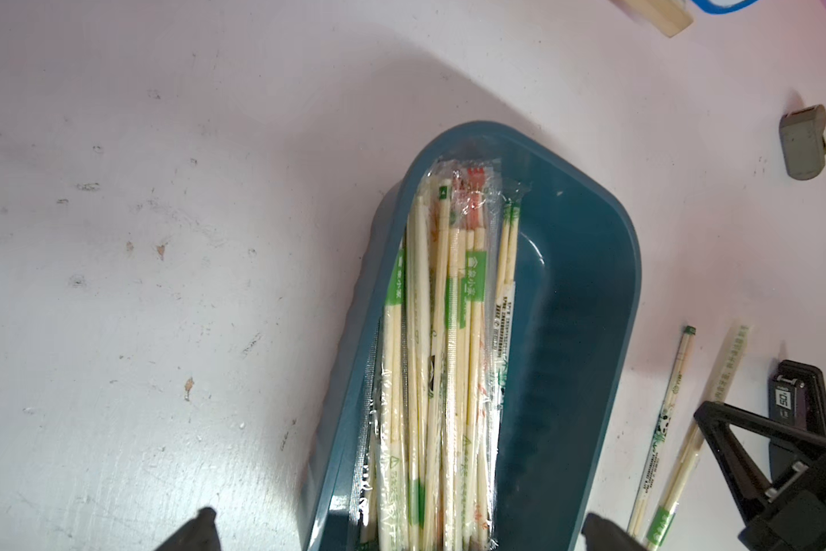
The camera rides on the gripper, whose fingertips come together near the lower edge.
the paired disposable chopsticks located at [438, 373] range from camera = 220 millimeters
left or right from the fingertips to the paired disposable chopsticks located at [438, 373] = right
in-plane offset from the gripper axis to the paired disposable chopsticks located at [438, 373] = right by 25 millimeters, down by 35 millimeters
